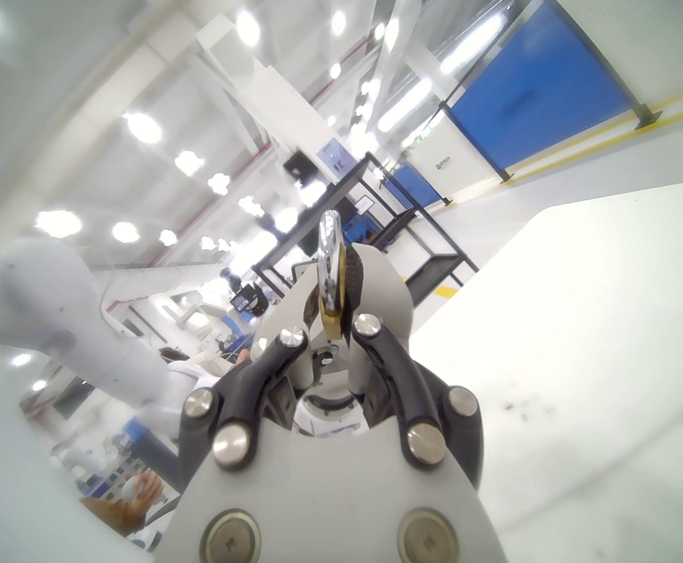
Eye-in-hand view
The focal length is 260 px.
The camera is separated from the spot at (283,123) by 10.4 feet.
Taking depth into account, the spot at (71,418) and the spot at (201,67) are 18.3 feet apart.
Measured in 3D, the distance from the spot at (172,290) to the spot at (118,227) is 5.8 feet.
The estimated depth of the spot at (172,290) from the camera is 17.1 feet.
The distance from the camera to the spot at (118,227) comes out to 12.6 feet.
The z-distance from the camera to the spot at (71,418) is 12.1 feet.
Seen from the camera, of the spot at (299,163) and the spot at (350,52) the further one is the spot at (350,52).
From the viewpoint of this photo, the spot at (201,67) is 10.1 feet away.
